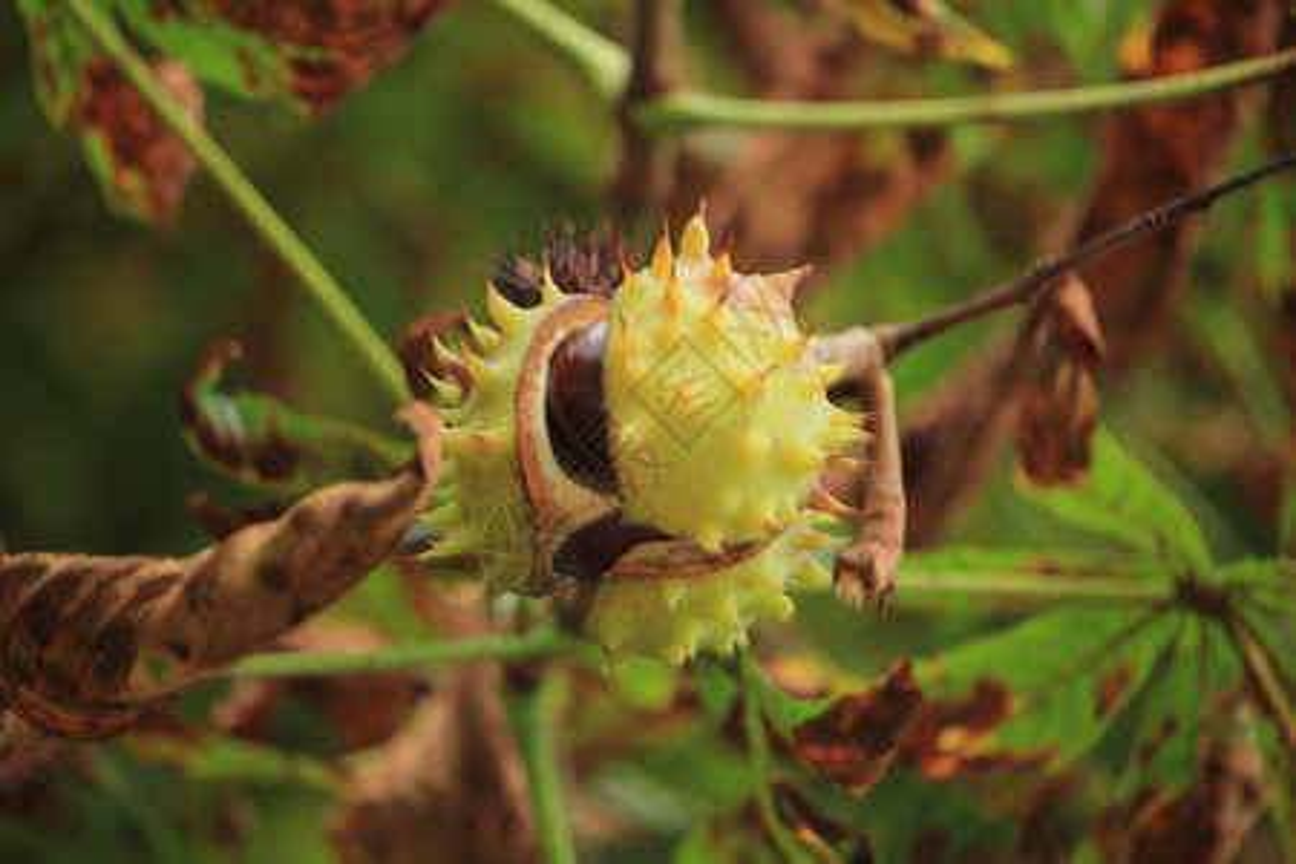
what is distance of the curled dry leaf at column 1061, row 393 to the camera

It's roughly 12.2 in from the lens.

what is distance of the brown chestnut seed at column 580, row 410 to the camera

It's roughly 10.3 in from the lens.

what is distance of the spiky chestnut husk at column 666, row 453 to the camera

It's roughly 10.1 in from the lens.

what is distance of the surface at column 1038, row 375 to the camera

It's roughly 12.3 in from the lens.

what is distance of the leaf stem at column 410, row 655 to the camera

It's roughly 12.8 in from the lens.

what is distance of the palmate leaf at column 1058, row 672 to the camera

It's roughly 12.9 in from the lens.

